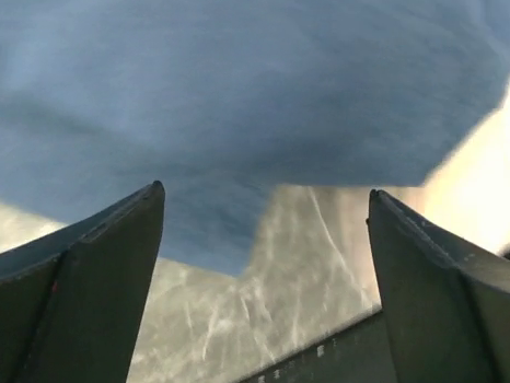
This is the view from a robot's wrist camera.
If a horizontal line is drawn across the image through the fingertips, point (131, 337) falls below it.
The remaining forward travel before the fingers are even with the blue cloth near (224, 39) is 164 millimetres.
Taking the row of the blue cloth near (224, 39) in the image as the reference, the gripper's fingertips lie below it.
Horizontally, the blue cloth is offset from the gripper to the left.
